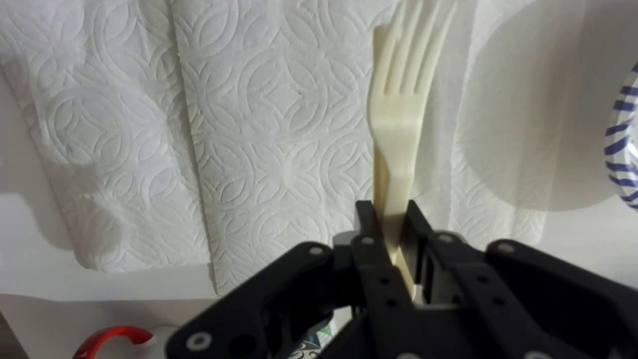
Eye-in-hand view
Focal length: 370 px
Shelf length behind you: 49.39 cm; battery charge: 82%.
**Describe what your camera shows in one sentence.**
A black gripper holds a pale fork above white embossed paper towels, with part of something red and white at the bottom left and a blue-and-white striped rim at the right edge.

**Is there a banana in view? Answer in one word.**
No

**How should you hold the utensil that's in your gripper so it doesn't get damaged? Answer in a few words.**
Gently, by its handle.

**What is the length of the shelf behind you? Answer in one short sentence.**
The shelf behind me is 49.39 cm long.

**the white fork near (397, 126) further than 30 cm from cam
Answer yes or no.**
no

